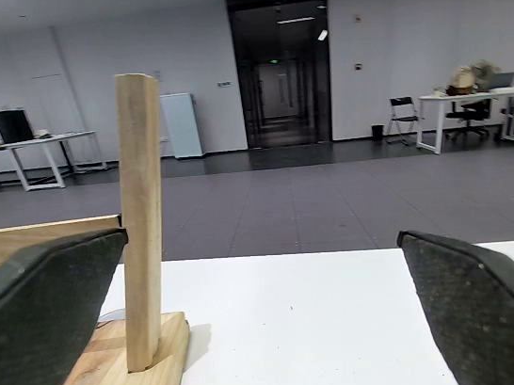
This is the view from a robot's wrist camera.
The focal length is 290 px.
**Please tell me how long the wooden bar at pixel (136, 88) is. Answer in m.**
I'd guess 0.22 meters.

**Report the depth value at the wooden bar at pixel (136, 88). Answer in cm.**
Its depth is about 19 centimeters.

